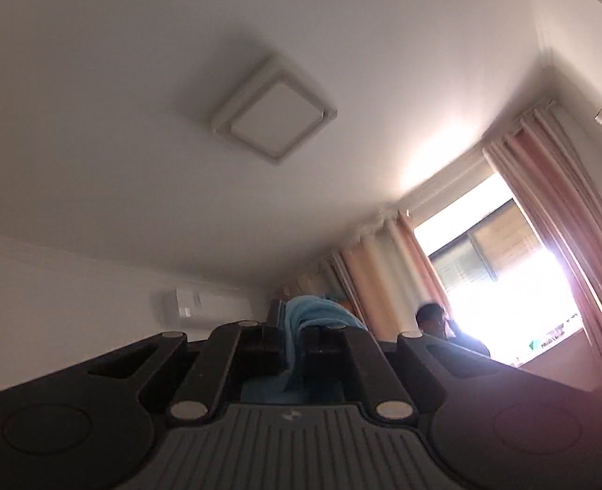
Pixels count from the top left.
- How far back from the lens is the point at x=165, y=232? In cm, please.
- 237.3 centimetres
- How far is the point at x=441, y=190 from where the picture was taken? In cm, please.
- 292.5 centimetres
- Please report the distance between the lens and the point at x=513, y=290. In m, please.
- 2.793 metres
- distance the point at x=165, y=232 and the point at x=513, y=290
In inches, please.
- 117.6 inches
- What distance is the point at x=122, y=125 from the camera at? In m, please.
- 1.542 metres
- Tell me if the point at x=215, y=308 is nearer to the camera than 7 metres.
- yes
